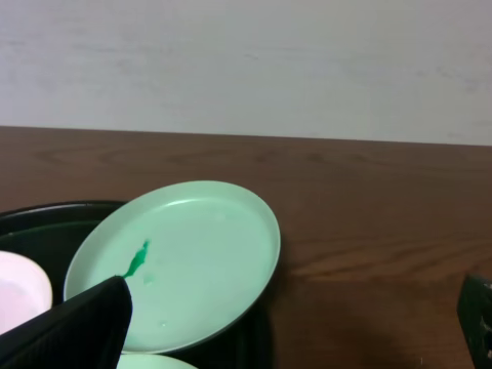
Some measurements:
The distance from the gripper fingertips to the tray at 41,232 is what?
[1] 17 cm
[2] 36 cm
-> 2
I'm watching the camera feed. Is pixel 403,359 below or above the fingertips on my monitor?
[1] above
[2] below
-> 2
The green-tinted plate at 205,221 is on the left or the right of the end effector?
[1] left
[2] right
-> 1
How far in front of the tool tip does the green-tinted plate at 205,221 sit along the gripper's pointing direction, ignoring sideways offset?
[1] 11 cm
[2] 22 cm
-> 2
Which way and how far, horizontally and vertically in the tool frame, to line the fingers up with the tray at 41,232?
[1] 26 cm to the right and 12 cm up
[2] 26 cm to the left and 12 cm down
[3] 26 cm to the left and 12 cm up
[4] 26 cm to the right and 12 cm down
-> 2
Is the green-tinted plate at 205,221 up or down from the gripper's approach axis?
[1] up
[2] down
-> 2
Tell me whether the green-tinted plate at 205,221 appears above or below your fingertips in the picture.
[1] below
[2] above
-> 2
